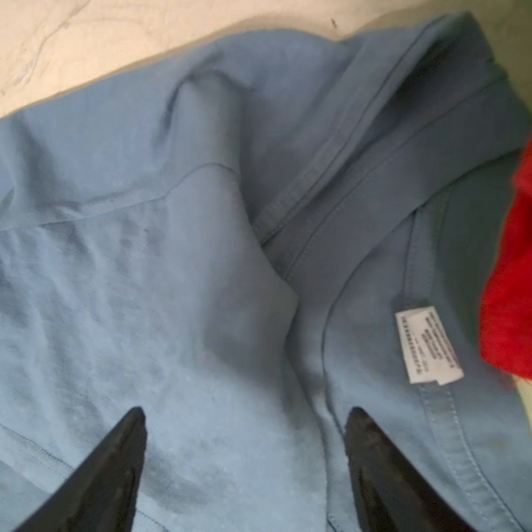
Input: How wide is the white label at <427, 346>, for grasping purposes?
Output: Around 0.019m
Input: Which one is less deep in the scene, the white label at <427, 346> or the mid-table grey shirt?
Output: The white label
